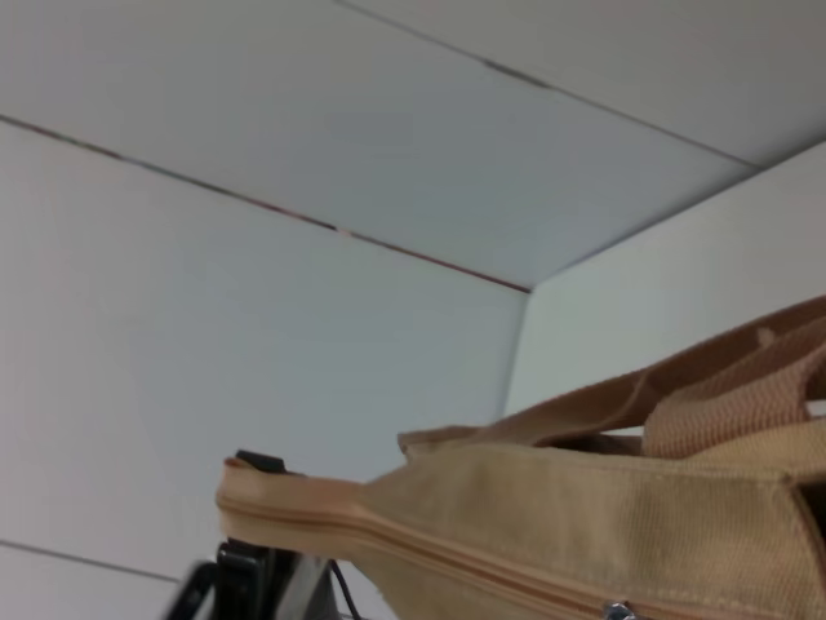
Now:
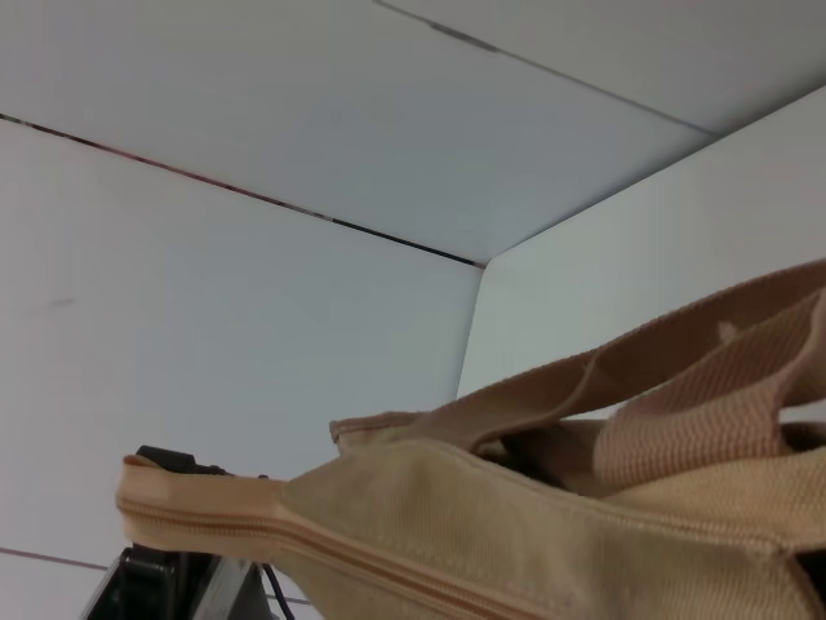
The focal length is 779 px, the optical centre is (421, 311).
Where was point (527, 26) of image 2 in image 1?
[576, 65]
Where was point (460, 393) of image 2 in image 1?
[510, 411]
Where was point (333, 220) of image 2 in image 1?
[388, 246]
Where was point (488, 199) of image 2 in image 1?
[536, 226]
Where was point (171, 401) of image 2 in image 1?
[230, 415]
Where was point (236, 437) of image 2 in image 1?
[291, 451]
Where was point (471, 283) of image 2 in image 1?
[518, 307]
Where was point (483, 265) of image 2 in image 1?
[529, 290]
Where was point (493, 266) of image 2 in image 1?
[540, 291]
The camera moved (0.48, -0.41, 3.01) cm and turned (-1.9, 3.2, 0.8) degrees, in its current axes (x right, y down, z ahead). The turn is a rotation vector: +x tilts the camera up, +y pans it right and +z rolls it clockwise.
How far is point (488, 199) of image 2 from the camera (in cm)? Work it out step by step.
In image 1: (536, 226)
Lens distortion: small
Without the rotation = (536, 226) rotated by (1.9, -3.2, -0.8) degrees = (491, 199)
Disparity in x = 491 - 488 = 3 px, too small to triangulate
Estimated depth ≈ 73.0 cm
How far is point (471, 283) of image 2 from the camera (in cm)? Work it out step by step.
In image 1: (518, 307)
Lens distortion: small
Without the rotation = (518, 307) rotated by (1.9, -3.2, -0.8) degrees = (474, 280)
Disparity in x = 474 - 471 = 3 px, too small to triangulate
Estimated depth ≈ 90.3 cm
